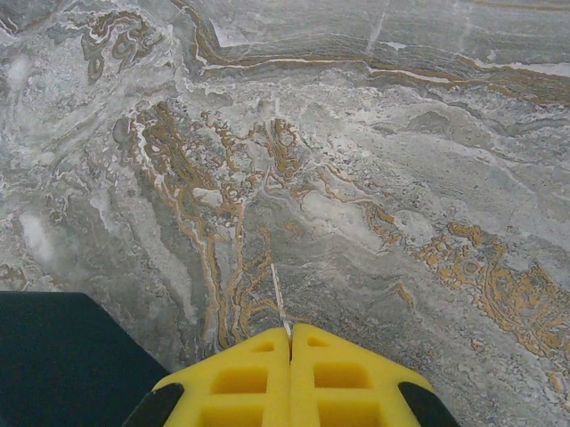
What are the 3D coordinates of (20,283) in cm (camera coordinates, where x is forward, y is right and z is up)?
(17.6, -13.6, -3.6)

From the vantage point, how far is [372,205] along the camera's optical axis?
14.9 cm

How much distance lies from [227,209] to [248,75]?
0.071 meters

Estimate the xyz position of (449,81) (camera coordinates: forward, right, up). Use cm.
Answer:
(15.5, 7.3, 6.0)

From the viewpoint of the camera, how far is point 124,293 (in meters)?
0.163

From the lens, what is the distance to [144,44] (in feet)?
0.648

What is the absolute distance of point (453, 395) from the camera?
0.126 meters

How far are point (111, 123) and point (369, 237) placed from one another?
14.9 cm

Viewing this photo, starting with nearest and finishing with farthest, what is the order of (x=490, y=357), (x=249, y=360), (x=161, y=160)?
1. (x=249, y=360)
2. (x=490, y=357)
3. (x=161, y=160)

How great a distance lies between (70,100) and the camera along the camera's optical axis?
0.199m

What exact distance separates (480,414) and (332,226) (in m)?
0.087

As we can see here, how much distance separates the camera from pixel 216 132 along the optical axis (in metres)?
0.174

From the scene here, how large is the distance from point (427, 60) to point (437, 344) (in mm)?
125

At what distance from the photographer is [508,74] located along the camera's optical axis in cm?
15.1

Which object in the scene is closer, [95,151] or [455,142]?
[455,142]

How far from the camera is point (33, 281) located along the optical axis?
0.574 feet

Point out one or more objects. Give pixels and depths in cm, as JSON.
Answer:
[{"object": "key", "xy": [277, 299], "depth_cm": 14.8}]

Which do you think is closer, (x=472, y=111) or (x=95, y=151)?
(x=472, y=111)
